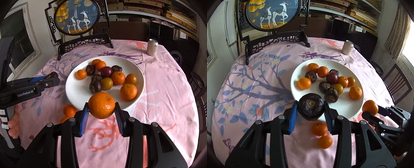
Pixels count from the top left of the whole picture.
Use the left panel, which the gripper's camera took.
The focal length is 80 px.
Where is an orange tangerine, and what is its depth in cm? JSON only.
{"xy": [102, 105], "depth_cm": 10.2}
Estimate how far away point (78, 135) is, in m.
0.061
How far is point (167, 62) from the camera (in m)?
0.303
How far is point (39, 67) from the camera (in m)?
0.977
